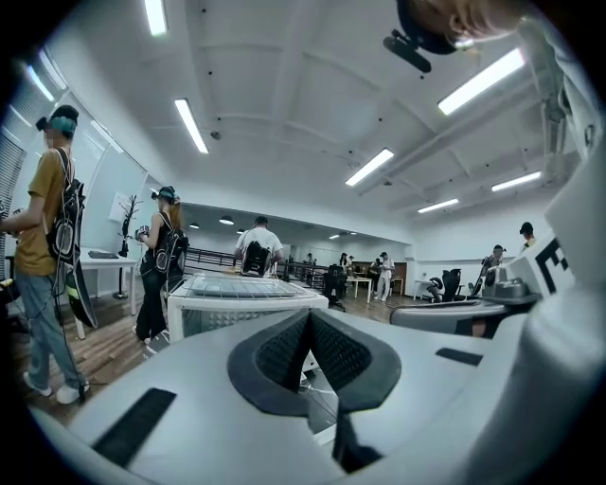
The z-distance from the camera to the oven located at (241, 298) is 0.31 m.
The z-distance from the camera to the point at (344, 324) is 0.08 m.
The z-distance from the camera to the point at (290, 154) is 3.12 m.
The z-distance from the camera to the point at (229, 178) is 3.20 m.
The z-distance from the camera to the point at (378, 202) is 4.54 m.
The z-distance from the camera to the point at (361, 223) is 4.35 m.
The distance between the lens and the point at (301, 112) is 2.20 m.
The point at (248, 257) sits 1.55 m from the camera.
